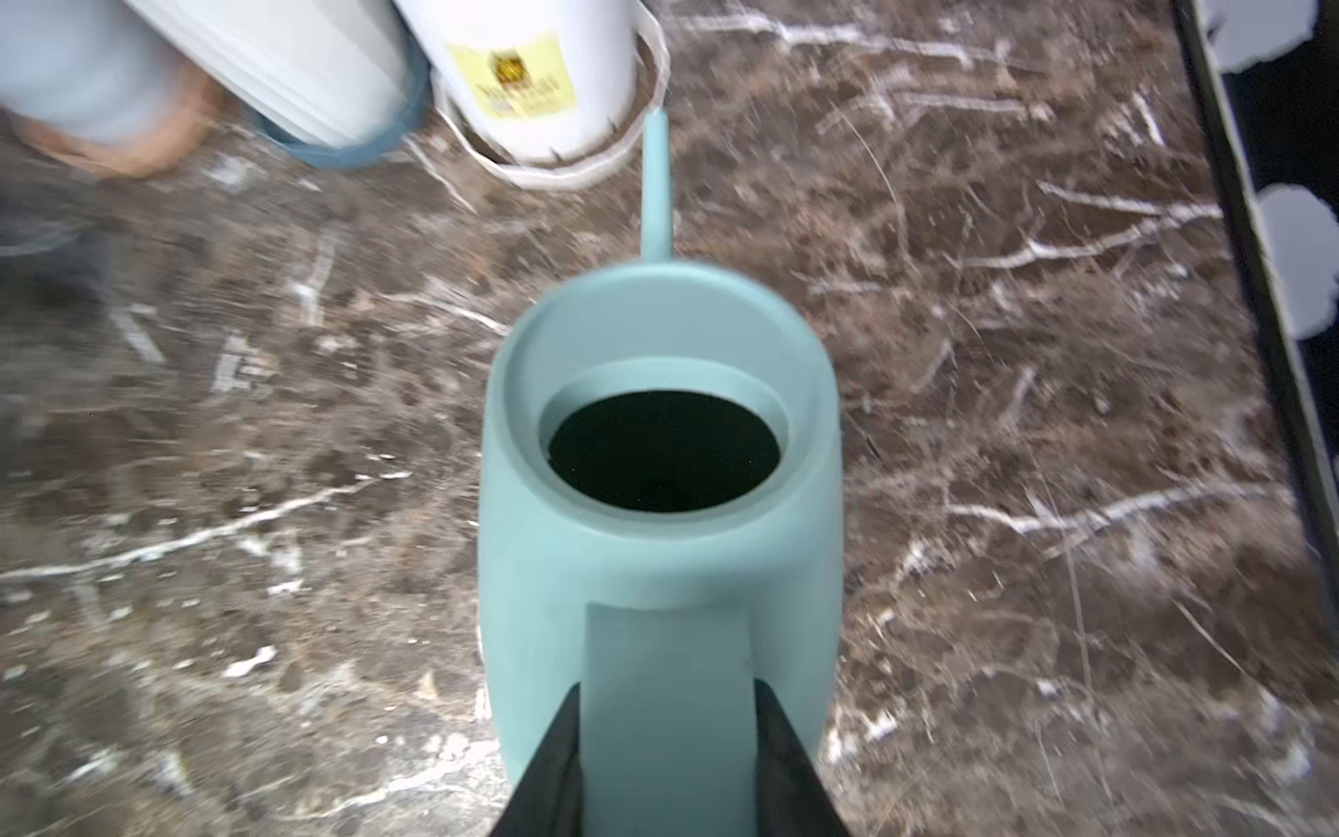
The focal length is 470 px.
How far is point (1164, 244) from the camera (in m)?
0.314
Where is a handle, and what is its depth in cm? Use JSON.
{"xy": [667, 734], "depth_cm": 6.8}
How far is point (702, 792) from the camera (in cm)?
6.5
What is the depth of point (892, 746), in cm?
26.4
